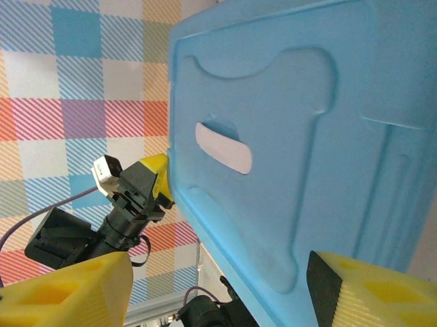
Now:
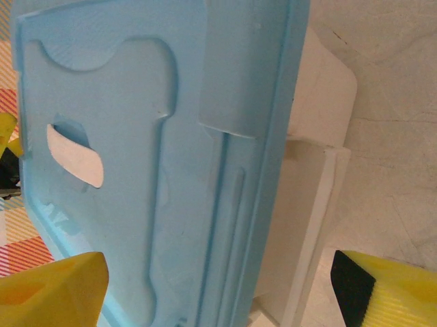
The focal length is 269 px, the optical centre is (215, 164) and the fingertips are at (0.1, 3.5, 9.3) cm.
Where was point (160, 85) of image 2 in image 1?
[320, 85]
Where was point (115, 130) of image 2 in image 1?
[269, 125]
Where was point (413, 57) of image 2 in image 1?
out of view
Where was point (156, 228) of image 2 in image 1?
[303, 208]
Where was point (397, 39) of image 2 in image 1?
out of view
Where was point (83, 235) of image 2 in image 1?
[225, 213]
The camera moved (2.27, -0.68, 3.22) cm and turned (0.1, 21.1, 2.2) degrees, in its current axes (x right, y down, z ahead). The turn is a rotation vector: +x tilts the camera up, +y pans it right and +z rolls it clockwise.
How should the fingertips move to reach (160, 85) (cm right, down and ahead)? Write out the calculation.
In image 1: (320, 85)
Lens distortion: small
Corrected for the turn = (320, 85) rotated by (-0.1, -21.1, -2.2) degrees = (213, 89)
Disparity in x = 213 - 160 = 53 px
Pixels from centre = 213 - 215 = -2 px
Depth = (focal length × move right - pixels from centre × move ahead) / disparity = (269 × 2.27 - (-2) × 3.22) / 53 = (610.63 - (-6.44)) / 53 = 617.07 / 53 = 11.6 cm
Right of the camera = (x - centre x) × depth / focal length = (160 - 215) × 11.6 / 269 = -2.4 cm
Down from the camera = (y - centre y) × depth / focal length = (85 - 164) × 11.6 / 269 = -3.4 cm
Offset = (right, down, depth) - fingertips = (-2.4, -3.4, 11.6) - (0.1, 3.5, 9.3) = (-2.5, -6.9, 2.3) cm
Would the fingertips close on that exact spot? no
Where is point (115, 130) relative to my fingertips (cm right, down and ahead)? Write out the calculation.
In image 1: (269, 125)
Lens distortion: small
Corrected for the turn = (269, 125) rotated by (-0.1, -21.1, -2.2) degrees = (167, 126)
Disparity in x = 167 - 115 = 52 px
Pixels from centre = 167 - 215 = -48 px
Depth = (focal length × move right - pixels from centre × move ahead) / disparity = (269 × 2.27 - (-48) × 3.22) / 52 = (610.63 - (-154.56)) / 52 = 765.19 / 52 = 14.7 cm
Right of the camera = (x - centre x) × depth / focal length = (115 - 215) × 14.7 / 269 = -5.5 cm
Down from the camera = (y - centre y) × depth / focal length = (130 - 164) × 14.7 / 269 = -1.9 cm
Offset = (right, down, depth) - fingertips = (-5.5, -1.9, 14.7) - (0.1, 3.5, 9.3) = (-5.6, -5.4, 5.4) cm
Would the fingertips close on that exact spot? no
